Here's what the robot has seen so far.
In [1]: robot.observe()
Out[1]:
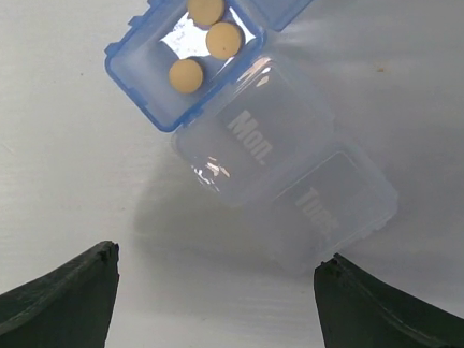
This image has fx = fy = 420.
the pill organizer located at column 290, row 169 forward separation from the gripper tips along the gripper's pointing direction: 0.015 meters
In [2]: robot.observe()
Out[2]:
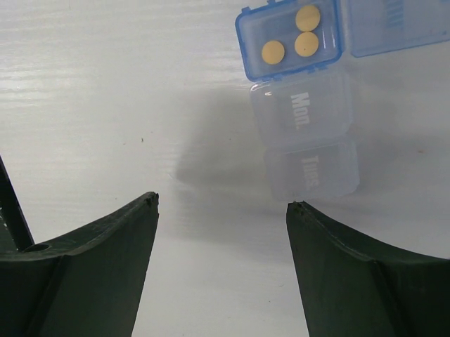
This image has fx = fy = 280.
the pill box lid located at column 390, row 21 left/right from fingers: Right 0.072 meters
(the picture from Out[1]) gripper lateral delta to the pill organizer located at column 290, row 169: Right 0.025 meters
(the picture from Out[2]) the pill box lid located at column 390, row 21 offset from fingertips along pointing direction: 0.040 meters
